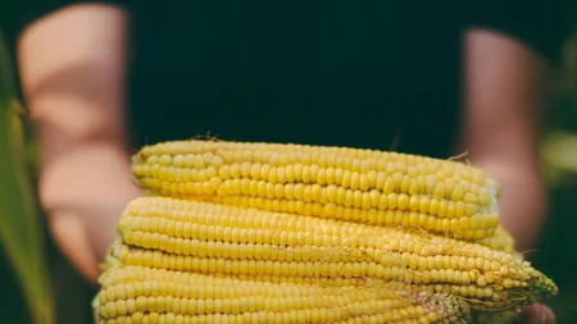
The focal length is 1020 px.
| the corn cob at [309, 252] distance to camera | 43.3 centimetres. |
